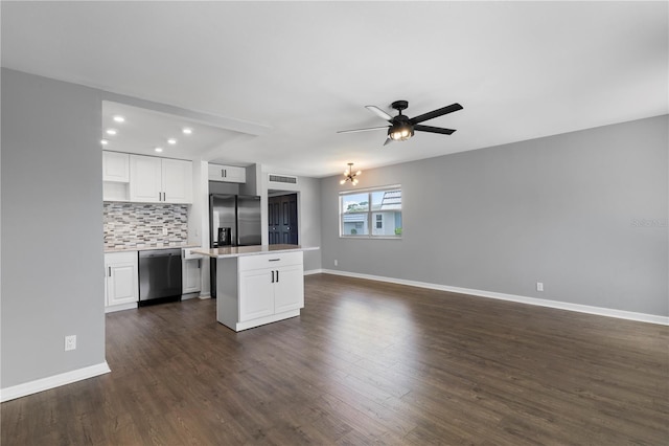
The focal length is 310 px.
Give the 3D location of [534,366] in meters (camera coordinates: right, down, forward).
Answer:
(1.74, 1.25, 2.67)

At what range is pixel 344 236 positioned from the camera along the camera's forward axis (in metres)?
7.57

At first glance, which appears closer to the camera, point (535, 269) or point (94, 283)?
point (94, 283)

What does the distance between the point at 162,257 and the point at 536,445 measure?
17.0ft

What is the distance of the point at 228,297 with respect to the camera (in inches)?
152

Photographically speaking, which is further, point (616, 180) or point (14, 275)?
point (616, 180)

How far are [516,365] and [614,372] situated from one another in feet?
2.43

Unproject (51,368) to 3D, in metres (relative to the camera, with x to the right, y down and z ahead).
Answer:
(-2.28, 1.17, 2.48)

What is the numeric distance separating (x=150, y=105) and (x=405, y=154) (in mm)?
4012

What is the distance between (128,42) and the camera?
81.7 inches

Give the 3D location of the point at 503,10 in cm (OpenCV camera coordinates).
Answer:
(100, -126, 182)

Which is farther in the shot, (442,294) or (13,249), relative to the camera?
(442,294)

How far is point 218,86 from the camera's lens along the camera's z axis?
2.76m

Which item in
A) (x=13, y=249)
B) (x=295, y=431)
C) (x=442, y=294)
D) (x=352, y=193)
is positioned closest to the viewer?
(x=295, y=431)

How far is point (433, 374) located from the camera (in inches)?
101

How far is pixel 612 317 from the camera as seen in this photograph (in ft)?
13.0

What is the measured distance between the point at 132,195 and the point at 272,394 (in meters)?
4.19

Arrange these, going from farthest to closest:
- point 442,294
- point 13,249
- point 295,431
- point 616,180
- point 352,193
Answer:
1. point 352,193
2. point 442,294
3. point 616,180
4. point 13,249
5. point 295,431

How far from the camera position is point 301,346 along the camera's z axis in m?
3.21

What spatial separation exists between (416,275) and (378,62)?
4567 millimetres

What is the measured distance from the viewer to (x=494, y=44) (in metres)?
2.16

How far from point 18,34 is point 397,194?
574 cm

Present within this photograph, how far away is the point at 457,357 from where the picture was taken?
287 centimetres
